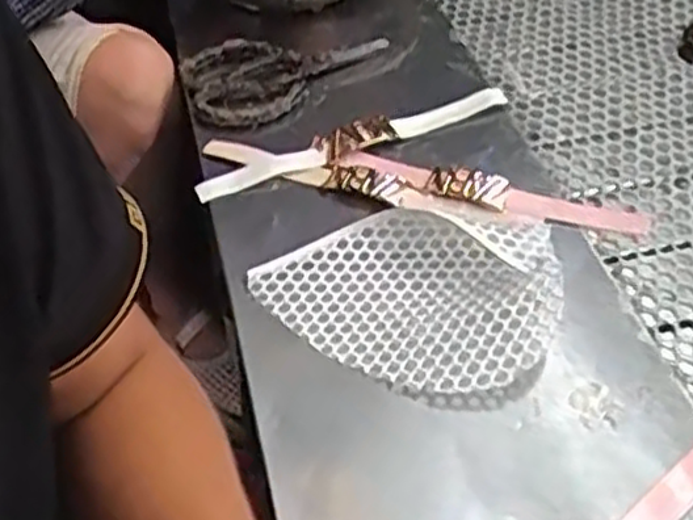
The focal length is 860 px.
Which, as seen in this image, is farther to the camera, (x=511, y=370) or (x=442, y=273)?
(x=442, y=273)

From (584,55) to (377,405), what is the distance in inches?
16.72

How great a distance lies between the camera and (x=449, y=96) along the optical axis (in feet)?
2.303

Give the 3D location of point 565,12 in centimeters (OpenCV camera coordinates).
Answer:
(20.7, -23.4, 81.6)

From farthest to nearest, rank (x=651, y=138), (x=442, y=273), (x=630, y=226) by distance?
1. (x=651, y=138)
2. (x=630, y=226)
3. (x=442, y=273)

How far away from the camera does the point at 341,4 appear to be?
793mm

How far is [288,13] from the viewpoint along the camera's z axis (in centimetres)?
79.3

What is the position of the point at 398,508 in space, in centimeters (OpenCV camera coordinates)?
(2.8, 13.4, 46.3)

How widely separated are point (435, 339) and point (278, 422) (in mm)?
108

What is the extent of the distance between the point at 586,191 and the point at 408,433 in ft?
0.883

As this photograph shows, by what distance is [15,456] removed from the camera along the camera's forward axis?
0.292 metres

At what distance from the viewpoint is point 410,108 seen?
69.2cm

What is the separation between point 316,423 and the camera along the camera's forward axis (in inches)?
19.79

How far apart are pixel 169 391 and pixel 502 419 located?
21.6 cm

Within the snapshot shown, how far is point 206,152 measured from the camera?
0.657m

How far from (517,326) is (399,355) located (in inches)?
2.90

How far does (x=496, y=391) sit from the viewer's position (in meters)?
0.509

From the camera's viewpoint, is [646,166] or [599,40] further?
[599,40]

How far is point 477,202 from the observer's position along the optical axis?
0.609 metres

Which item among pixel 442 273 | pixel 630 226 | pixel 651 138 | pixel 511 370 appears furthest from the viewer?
pixel 651 138

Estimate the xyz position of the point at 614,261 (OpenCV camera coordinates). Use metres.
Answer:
(0.188, 0.001, 0.604)

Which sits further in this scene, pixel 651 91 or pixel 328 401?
pixel 651 91

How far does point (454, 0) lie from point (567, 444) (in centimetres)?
51.2
